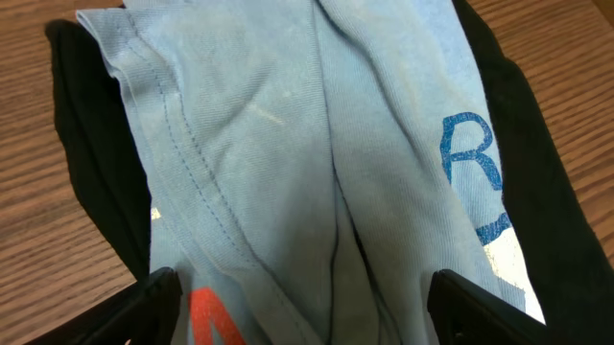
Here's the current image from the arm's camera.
<question>What's the spacing between the jaw tips and the black garment at (106, 169)? Roughly is fine.</question>
<answer>76 mm</answer>
<question>How far forward is the blue fabric at (305, 103), measured from the fingertips along where the gripper points? Roughly is fine.</question>
<answer>41 mm</answer>
<question>sideways and vertical correction to aim the gripper at the blue fabric at (305, 103)? Roughly is fine.</question>
<answer>Right: 0 mm / up: 46 mm</answer>
